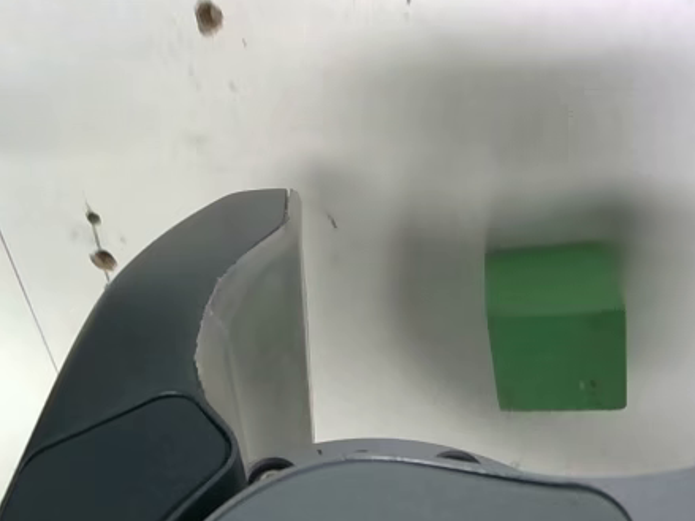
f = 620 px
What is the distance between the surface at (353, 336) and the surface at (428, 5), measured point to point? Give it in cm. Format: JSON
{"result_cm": 13.2}
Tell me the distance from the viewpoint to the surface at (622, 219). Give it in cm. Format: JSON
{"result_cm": 21.3}
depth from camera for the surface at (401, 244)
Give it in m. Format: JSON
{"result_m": 0.232}
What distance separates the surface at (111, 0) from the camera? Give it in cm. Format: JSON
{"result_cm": 19.9}
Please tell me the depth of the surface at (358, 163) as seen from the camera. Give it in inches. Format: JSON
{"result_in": 8.6}
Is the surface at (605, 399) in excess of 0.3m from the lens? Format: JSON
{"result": false}
